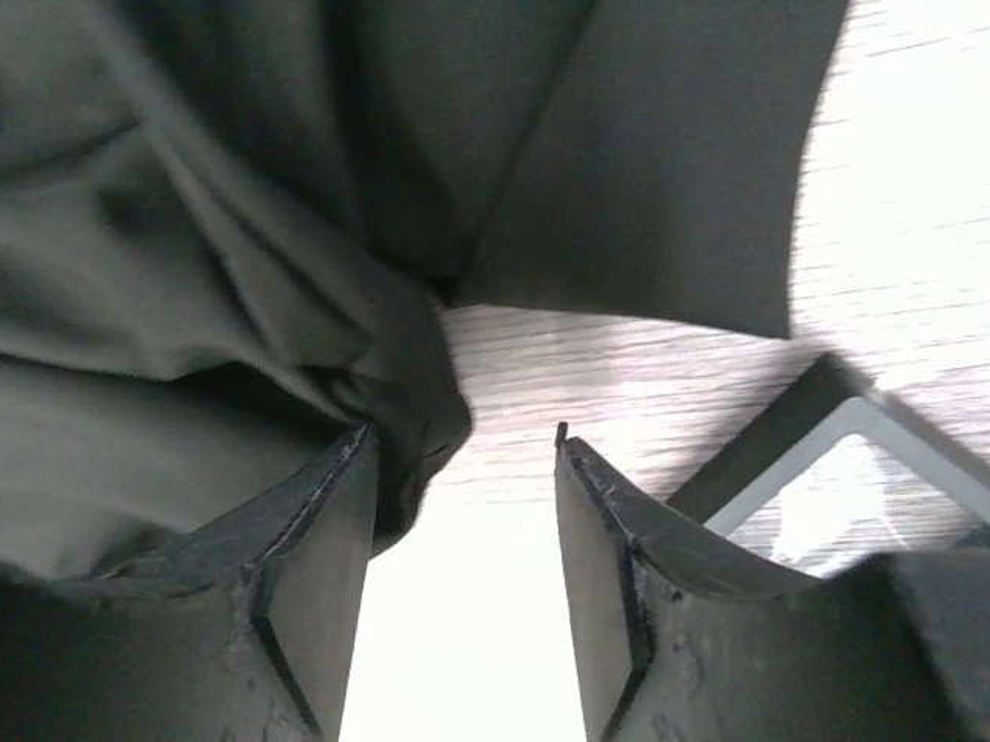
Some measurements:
the garment near (234,176) distance to camera (cm): 13.8
the garment near (234,176) left/right of gripper: left
